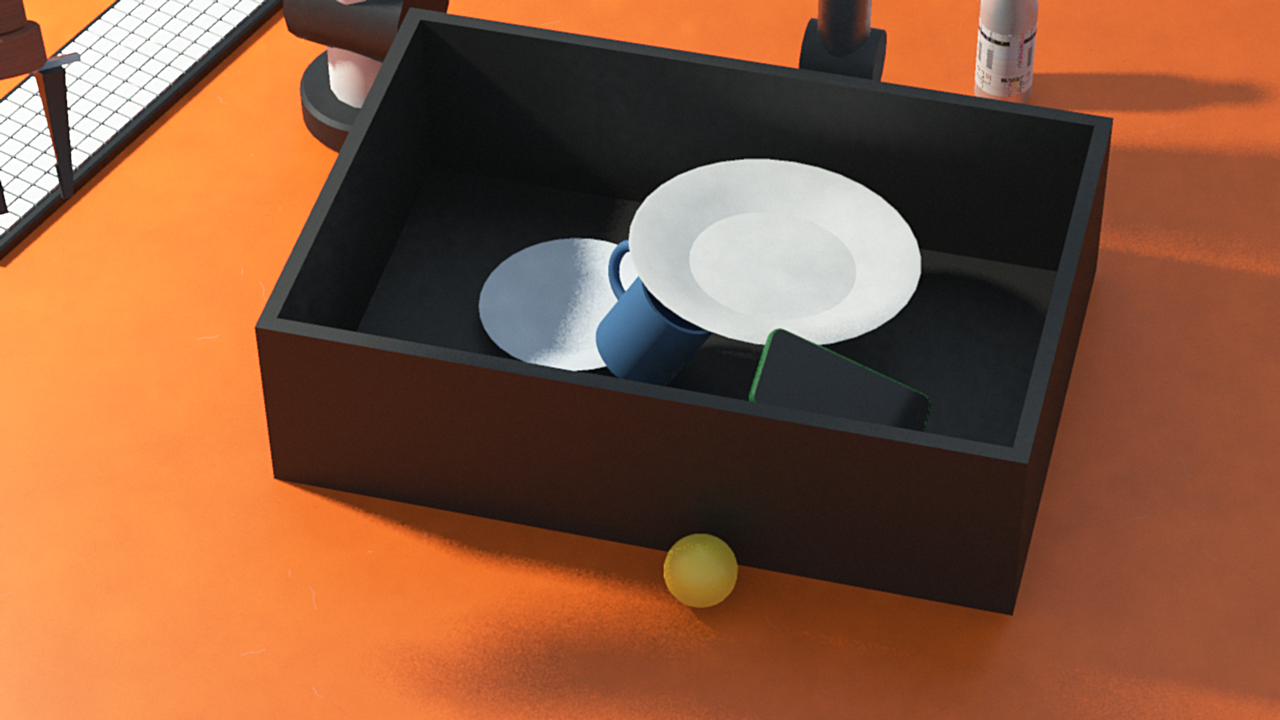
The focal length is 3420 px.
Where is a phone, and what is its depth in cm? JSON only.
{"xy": [833, 385], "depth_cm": 266.8}
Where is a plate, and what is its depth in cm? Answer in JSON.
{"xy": [552, 302], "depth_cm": 287.7}
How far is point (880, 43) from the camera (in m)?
2.923
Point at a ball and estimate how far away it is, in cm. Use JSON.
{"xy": [700, 570], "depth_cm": 260.4}
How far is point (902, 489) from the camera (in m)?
2.567
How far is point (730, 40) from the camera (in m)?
3.130
